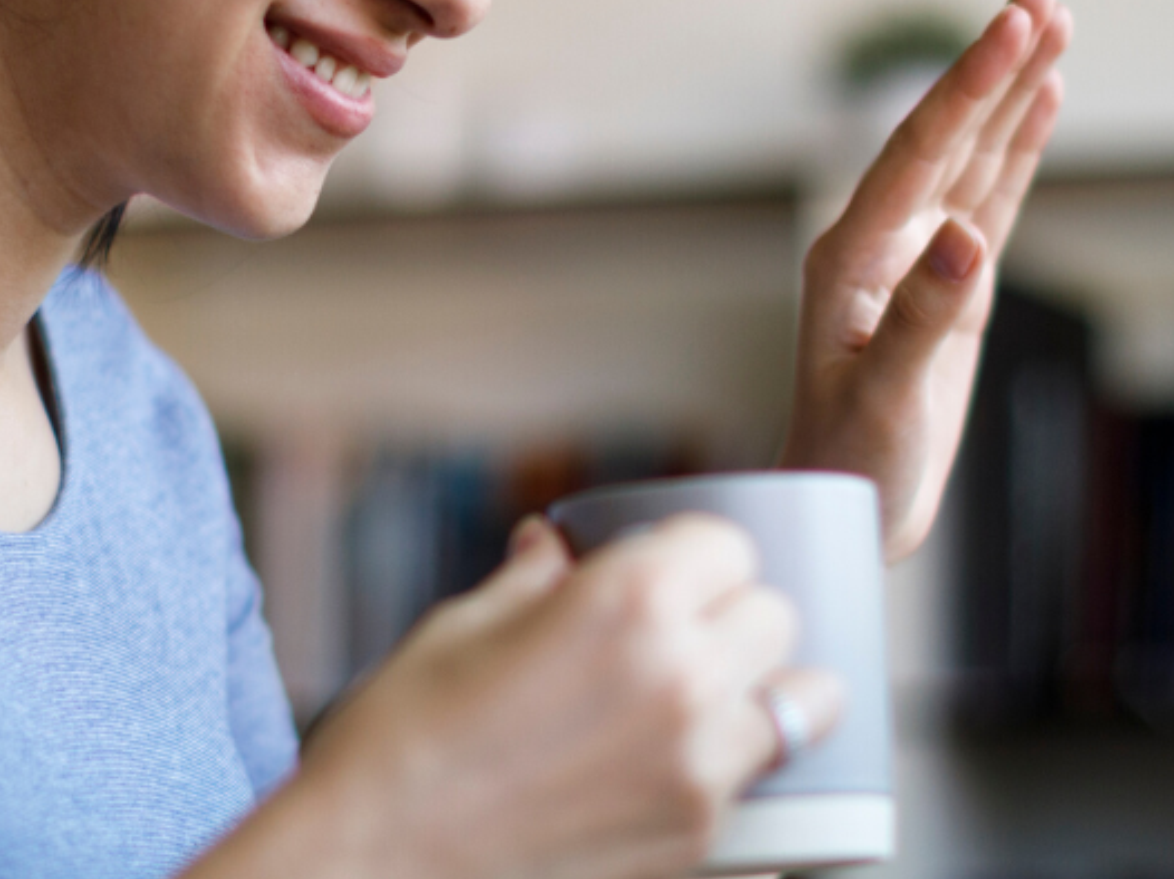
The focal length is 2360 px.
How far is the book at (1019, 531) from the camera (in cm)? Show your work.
Endpoints: (1036, 288), (1017, 722)
Actual span ≈ 37.2 cm
Span in pixels = √((1036 - 1017)² + (722 - 288)²) = 434 px
Depth = focal length × actual span / span in pixels = 2360 × 37.2 / 434 = 202.3 cm
